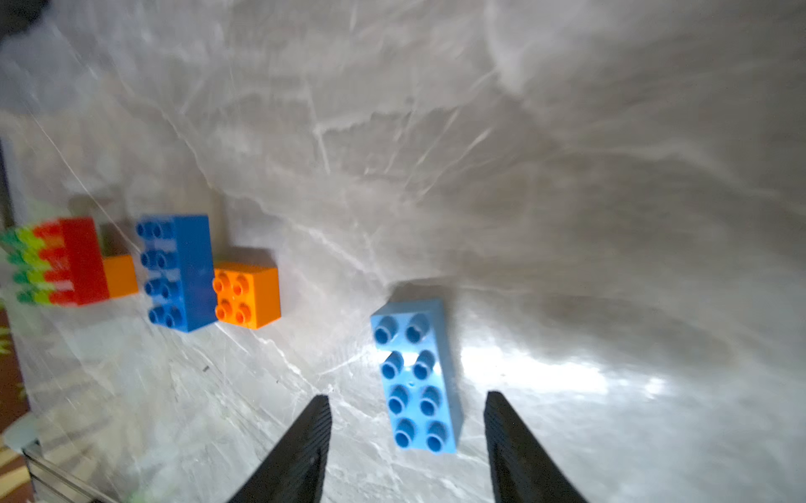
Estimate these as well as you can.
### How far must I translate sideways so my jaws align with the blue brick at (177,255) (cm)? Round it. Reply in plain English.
The lateral move that lines the hand up with the blue brick at (177,255) is 13 cm left.

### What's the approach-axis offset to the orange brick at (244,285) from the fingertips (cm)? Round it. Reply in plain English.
The gripper's remaining advance to be level with the orange brick at (244,285) is 8 cm.

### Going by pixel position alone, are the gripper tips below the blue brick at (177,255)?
Yes.

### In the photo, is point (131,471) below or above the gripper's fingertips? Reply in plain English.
In the photo, point (131,471) is below the gripper's fingertips.

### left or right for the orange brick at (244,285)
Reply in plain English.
From the hand's current position, the orange brick at (244,285) is to the left.

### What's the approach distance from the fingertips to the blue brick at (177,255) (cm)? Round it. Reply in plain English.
Along where the gripper points, the separation between its tips and the blue brick at (177,255) is 8 cm.

